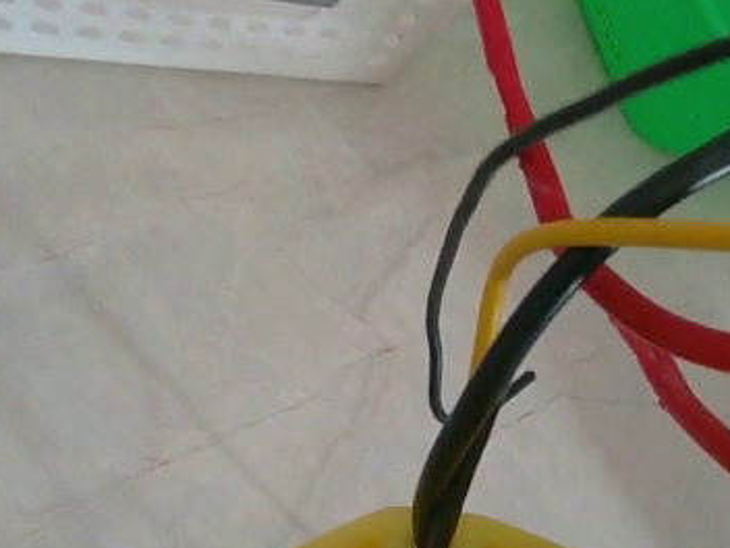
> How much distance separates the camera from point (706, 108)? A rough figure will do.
Approximately 0.38 m.
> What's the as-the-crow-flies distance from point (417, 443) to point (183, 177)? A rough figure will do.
About 0.14 m.
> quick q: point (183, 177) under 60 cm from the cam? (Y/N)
Y.
